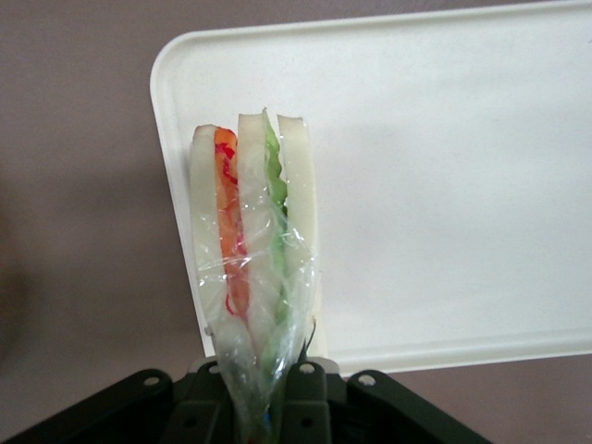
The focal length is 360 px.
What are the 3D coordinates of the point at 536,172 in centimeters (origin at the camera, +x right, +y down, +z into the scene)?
(17.4, -4.0, 26.1)

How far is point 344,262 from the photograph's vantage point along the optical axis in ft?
0.917

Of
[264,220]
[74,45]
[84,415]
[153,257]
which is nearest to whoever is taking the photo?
[84,415]

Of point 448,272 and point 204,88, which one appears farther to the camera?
point 448,272

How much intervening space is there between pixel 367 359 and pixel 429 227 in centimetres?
12.8

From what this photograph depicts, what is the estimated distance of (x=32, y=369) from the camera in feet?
1.012

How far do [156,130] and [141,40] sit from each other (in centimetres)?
5.6

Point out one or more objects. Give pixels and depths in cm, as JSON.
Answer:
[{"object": "wrapped sandwich", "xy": [252, 260], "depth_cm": 12.1}]

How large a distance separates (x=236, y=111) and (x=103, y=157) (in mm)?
100

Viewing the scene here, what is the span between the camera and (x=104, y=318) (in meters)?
0.294

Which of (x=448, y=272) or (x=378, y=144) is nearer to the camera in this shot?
(x=378, y=144)

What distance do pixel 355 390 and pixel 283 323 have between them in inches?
1.20

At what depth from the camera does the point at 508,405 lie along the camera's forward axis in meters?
0.340

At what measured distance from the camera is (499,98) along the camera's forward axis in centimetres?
24.2

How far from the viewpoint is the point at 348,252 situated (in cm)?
27.7

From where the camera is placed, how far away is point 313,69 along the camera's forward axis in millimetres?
232

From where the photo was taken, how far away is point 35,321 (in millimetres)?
292

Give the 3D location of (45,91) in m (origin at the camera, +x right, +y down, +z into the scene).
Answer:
(-0.166, -0.089, 0.234)
